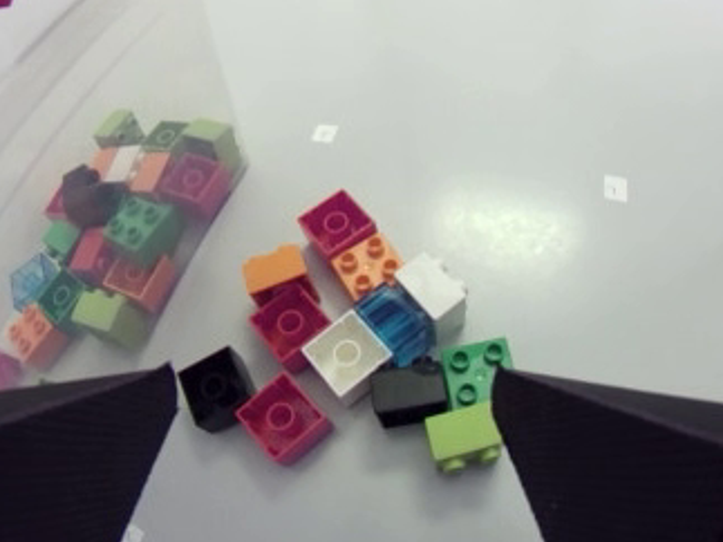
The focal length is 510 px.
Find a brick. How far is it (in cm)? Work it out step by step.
Position in the image: (354, 341)
Opposite edges: (323, 379), (373, 334)
Size in the image = √((373 − 323)² + (379 − 334)²) = 67 px
True size ≈ 3.1 cm
Depth = focal length × true size / size in the image = 510 × 3.1 / 67 = 23.6 cm
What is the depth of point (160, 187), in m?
0.26
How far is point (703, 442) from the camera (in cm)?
4.1
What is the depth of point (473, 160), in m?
0.31
